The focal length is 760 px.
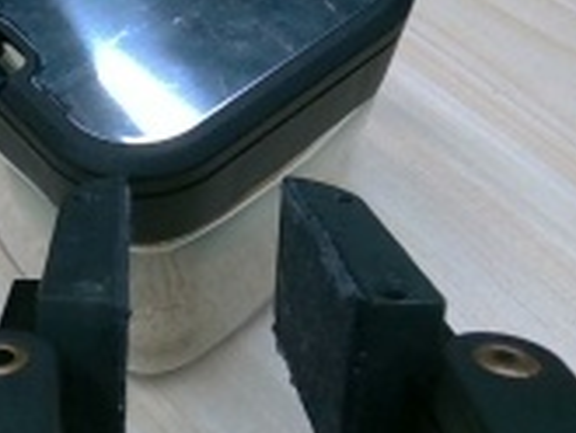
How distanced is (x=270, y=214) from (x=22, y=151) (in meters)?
0.050

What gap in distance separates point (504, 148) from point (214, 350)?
10.6cm

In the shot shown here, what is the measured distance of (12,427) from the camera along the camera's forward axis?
0.058 metres

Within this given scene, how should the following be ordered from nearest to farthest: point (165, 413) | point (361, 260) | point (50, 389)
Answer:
point (50, 389), point (361, 260), point (165, 413)

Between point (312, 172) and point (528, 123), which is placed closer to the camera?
point (312, 172)

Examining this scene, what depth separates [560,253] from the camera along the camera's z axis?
0.708ft

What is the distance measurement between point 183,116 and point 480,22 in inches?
6.80

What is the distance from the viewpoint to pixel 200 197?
11.6 centimetres

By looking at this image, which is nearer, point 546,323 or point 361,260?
point 361,260

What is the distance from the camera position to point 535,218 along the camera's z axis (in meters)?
0.221

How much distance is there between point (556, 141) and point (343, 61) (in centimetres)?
13.0

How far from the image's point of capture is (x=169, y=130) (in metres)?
0.111

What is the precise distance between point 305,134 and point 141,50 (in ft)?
0.103

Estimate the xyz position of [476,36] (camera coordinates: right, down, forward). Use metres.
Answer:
(0.058, -0.058, 0.256)

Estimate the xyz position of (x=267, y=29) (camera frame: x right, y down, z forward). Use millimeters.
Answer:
(-4, -30, 123)

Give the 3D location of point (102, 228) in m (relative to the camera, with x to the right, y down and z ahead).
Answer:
(-0.020, 0.001, 0.081)

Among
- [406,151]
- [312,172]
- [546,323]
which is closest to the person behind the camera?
[312,172]

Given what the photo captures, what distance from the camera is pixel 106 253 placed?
77mm

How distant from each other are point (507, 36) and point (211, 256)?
6.25 inches

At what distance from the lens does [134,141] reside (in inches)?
4.31

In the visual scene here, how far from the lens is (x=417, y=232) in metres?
0.213

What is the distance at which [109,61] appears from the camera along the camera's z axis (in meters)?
0.116

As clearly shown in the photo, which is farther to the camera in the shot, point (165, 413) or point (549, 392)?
point (165, 413)
